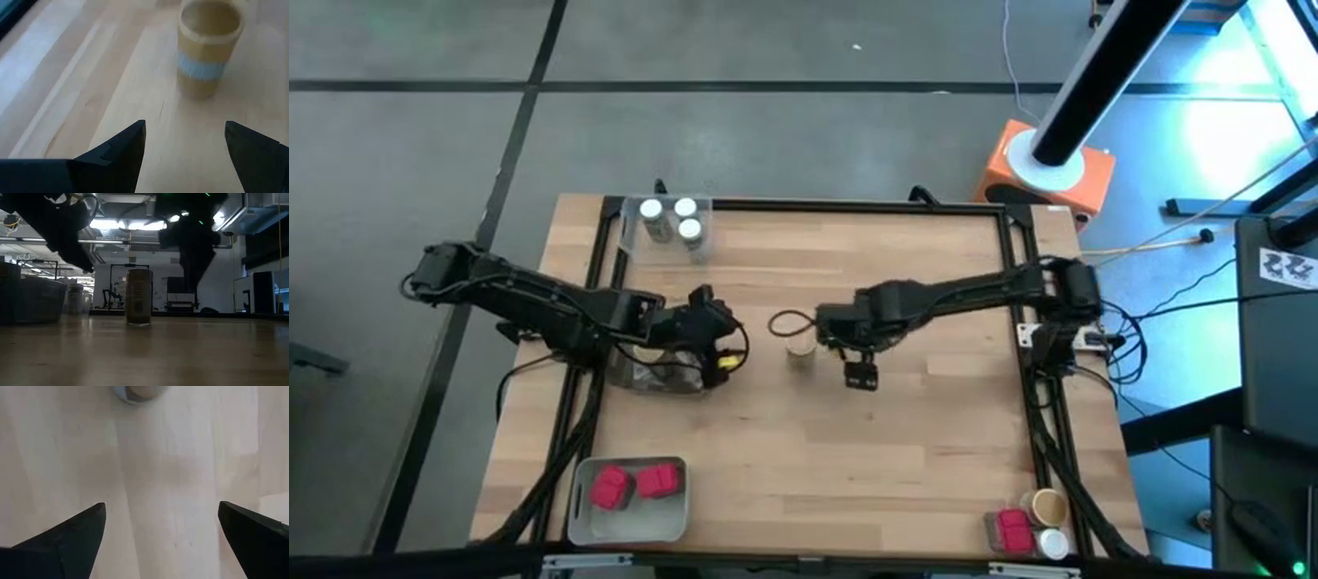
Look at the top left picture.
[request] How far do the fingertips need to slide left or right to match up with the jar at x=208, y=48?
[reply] Right: 30 millimeters
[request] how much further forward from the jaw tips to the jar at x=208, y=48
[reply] 71 millimeters
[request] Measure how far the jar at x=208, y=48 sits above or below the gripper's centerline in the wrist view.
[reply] Up: 44 millimeters
